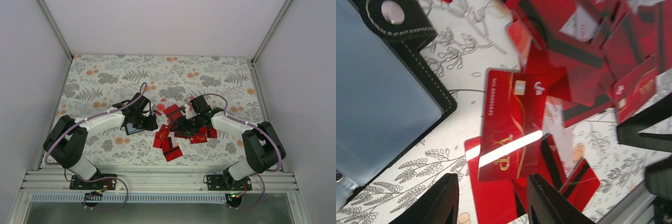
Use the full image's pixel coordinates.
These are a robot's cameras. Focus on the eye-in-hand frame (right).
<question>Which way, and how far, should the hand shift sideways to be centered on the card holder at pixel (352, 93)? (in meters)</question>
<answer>Left: 0.073 m.</answer>
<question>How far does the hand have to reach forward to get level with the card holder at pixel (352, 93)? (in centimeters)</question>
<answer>2.4 cm.</answer>
